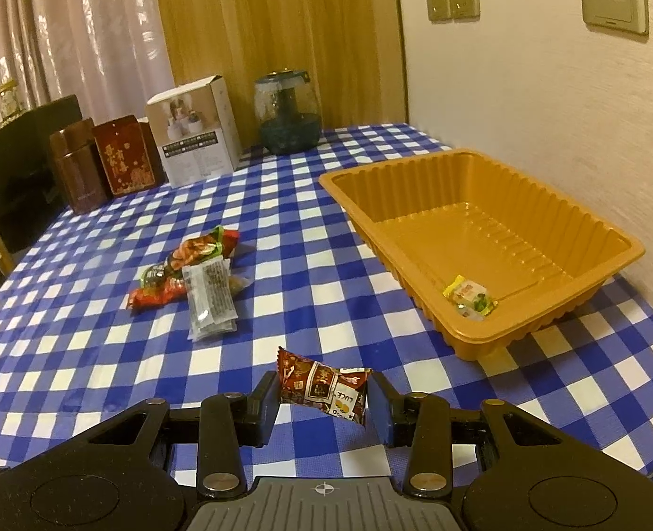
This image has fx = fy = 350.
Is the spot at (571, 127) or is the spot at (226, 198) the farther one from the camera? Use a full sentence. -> Of the spot at (571, 127) and the spot at (226, 198), the one sitting further away is the spot at (226, 198).
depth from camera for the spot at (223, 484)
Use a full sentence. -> The spot at (223, 484) appears at a camera distance of 0.053 meters.
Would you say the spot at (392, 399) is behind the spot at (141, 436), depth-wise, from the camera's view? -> Yes.
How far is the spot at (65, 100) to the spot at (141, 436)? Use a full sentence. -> The distance from the spot at (65, 100) to the spot at (141, 436) is 1.184 meters.
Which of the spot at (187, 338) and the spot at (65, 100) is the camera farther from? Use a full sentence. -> In this photo, of the spot at (187, 338) and the spot at (65, 100), the more distant one is the spot at (65, 100).
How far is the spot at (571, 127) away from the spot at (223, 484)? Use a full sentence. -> The actual distance between the spot at (571, 127) and the spot at (223, 484) is close to 0.442 meters.
